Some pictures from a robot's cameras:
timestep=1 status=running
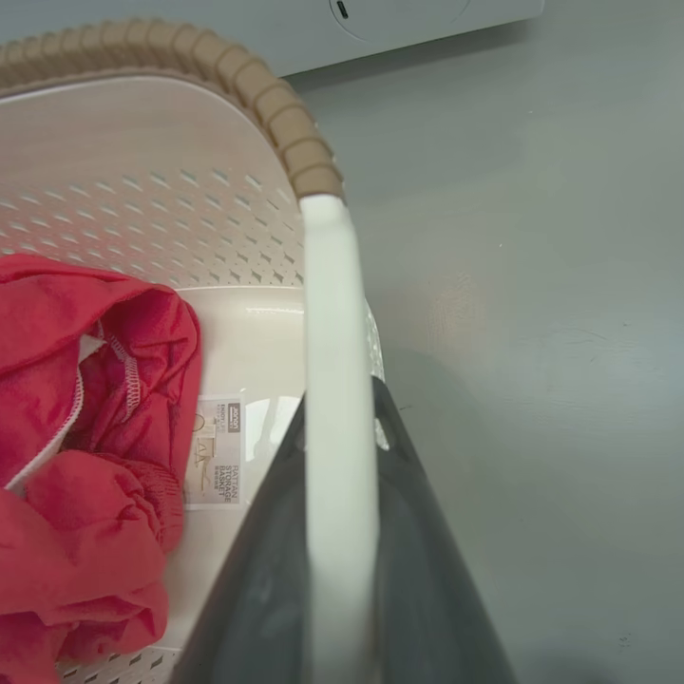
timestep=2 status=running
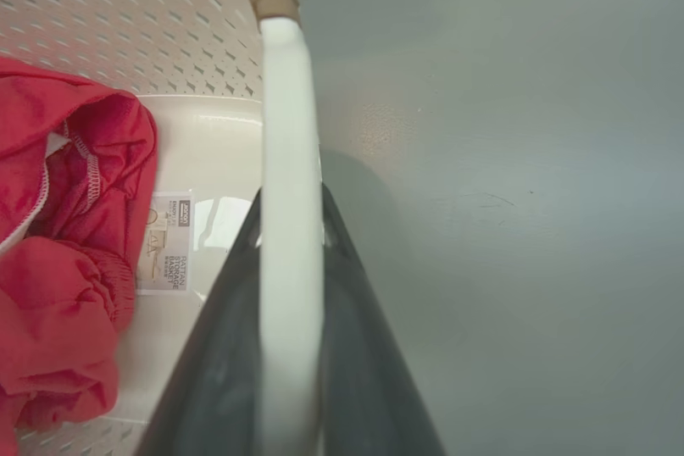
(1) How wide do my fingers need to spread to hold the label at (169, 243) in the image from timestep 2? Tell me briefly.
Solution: Maybe 1.0 inches.
